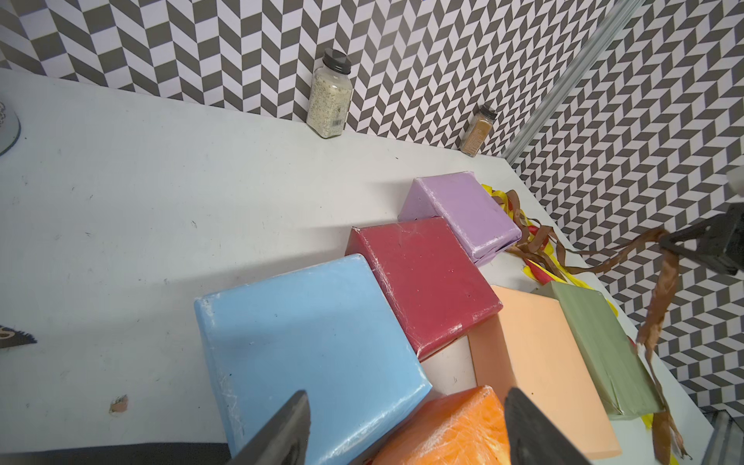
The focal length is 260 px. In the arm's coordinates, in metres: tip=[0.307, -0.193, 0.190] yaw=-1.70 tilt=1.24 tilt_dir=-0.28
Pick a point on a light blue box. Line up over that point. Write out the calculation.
Light blue box: at (306, 330)
Spot straight below the gripper: (318, 436)
Error right in the picture ≈ -0.022 m
Error up in the picture ≈ 0.061 m
Picture right, in the arm's axes = (cos(yaw), sin(yaw)) = (cos(-1.70), sin(-1.70)) = (-0.129, -0.992)
Picture up, in the arm's axes = (-sin(yaw), cos(yaw)) = (0.992, -0.129)
Move = error right * picture right + error up * picture up = -0.022 * (-0.129, -0.992) + 0.061 * (0.992, -0.129) = (0.063, 0.014) m
Goal = tip + move = (0.307, -0.193) + (0.063, 0.014) = (0.370, -0.179) m
Length of the move = sqrt(0.063^2 + 0.014^2) = 0.065 m
Already lined up (within 0.02 m)? 0.065 >= 0.02, so no
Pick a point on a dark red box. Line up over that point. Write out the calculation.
Dark red box: at (438, 291)
Spot straight below the gripper: (318, 436)
Error right in the picture ≈ 0.103 m
Error up in the picture ≈ 0.123 m
Picture right, in the arm's axes = (cos(yaw), sin(yaw)) = (cos(-1.70), sin(-1.70)) = (-0.129, -0.992)
Picture up, in the arm's axes = (-sin(yaw), cos(yaw)) = (0.992, -0.129)
Move = error right * picture right + error up * picture up = 0.103 * (-0.129, -0.992) + 0.123 * (0.992, -0.129) = (0.109, -0.118) m
Goal = tip + move = (0.307, -0.193) + (0.109, -0.118) = (0.416, -0.311) m
Length of the move = sqrt(0.109^2 + (-0.118)^2) = 0.161 m
Already lined up (within 0.02 m)? 0.161 >= 0.02, so no
